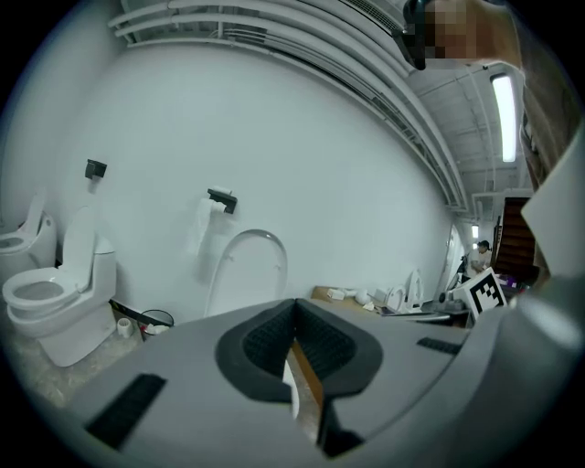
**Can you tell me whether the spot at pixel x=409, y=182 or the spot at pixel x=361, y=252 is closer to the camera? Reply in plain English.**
The closer one is the spot at pixel x=361, y=252.

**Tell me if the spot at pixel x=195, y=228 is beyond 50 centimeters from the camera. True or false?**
True.

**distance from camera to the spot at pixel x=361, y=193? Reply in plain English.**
Maybe 113.5 centimeters.

